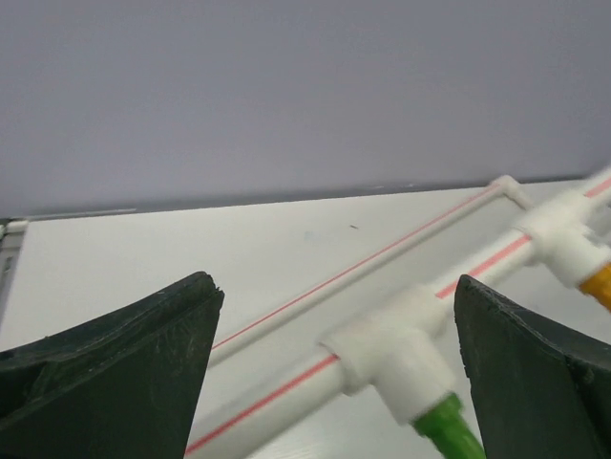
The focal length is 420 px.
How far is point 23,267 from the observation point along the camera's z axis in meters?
0.670

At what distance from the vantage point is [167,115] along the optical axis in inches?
23.61

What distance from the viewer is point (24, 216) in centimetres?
71.8

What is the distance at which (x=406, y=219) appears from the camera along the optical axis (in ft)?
2.552

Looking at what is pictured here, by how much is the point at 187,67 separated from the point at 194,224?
0.280 m

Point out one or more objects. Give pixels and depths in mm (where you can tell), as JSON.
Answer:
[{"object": "white pipe", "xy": [481, 271]}, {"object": "green tap", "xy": [449, 430], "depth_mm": 192}]

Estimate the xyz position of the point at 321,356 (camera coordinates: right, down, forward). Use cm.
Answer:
(0.8, 6.4, 20.8)

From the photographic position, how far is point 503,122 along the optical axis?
0.702 meters

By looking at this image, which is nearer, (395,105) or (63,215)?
(395,105)

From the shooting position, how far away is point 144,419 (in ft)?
0.329

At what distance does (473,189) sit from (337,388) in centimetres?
73.5

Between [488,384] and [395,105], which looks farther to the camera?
[395,105]

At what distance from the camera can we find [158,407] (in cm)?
10.7

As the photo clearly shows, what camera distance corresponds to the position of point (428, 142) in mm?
715

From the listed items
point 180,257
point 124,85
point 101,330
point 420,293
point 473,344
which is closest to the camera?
point 101,330

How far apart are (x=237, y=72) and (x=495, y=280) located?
444 mm

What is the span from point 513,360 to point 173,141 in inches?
24.35

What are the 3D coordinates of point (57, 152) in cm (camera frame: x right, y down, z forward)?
(-35.2, -11.0, 62.7)
